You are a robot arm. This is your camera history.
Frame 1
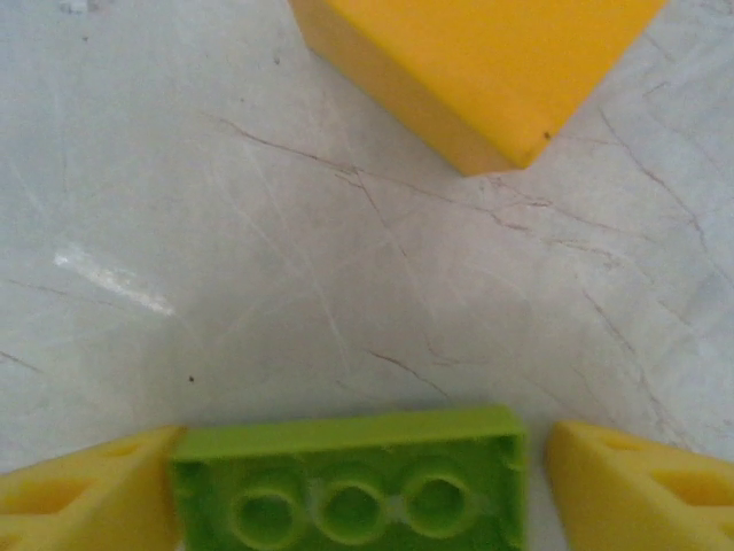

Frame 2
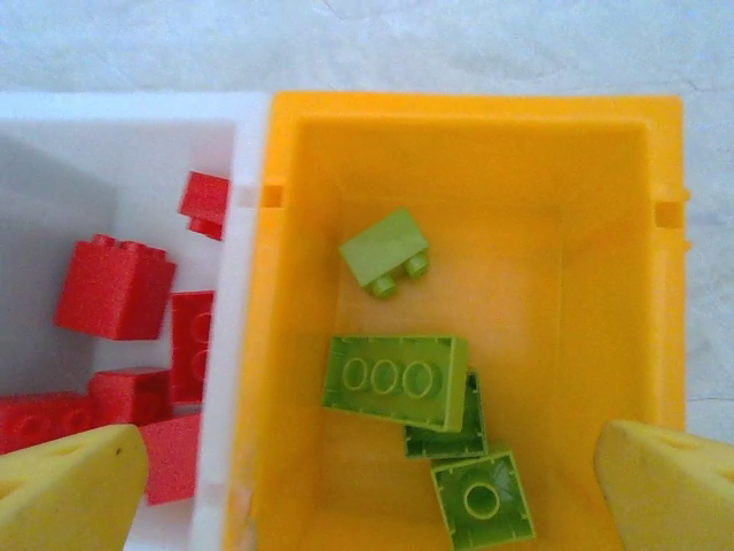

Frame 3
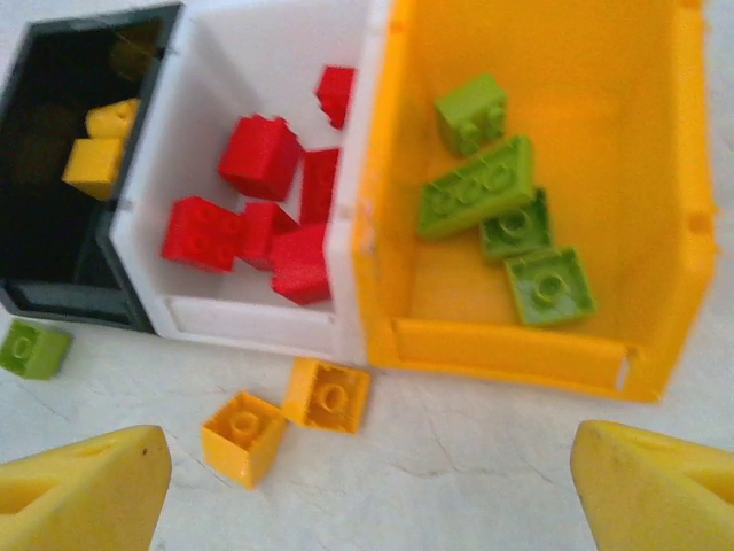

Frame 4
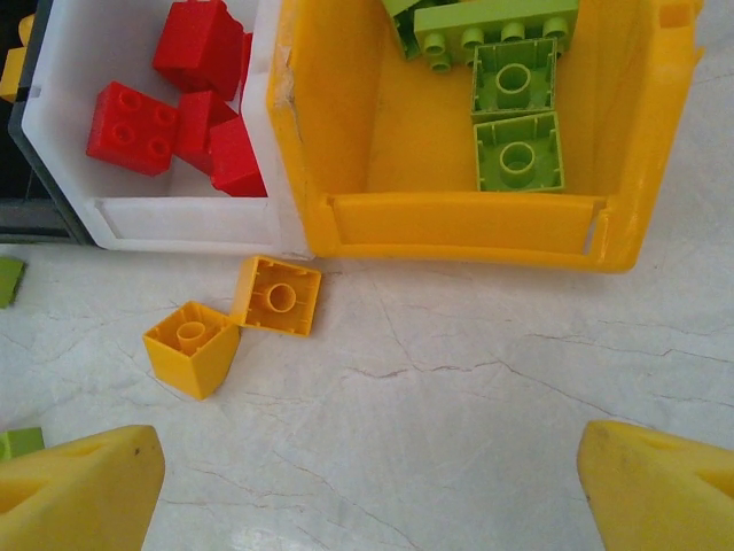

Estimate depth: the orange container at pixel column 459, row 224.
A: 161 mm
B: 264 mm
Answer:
A
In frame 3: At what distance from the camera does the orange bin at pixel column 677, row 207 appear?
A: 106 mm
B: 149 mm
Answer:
B
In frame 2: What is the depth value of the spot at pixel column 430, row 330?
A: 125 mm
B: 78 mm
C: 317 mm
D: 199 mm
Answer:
D
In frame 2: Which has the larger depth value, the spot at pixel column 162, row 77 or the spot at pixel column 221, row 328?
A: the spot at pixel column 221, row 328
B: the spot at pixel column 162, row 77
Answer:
B
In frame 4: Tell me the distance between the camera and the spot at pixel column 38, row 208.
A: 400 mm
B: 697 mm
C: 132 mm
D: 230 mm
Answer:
D
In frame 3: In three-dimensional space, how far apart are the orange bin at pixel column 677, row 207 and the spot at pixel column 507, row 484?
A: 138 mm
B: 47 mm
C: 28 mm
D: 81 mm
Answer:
A
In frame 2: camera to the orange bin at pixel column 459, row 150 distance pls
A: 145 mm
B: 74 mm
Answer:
A
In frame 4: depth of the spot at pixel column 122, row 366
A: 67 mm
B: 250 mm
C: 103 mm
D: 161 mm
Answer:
B
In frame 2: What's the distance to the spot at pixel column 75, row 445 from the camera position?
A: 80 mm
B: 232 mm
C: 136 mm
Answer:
A
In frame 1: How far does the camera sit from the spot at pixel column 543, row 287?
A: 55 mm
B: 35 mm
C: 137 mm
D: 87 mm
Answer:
D
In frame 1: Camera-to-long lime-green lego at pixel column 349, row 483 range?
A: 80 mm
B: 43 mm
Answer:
A
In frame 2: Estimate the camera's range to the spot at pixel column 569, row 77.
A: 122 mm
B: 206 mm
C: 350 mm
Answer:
B
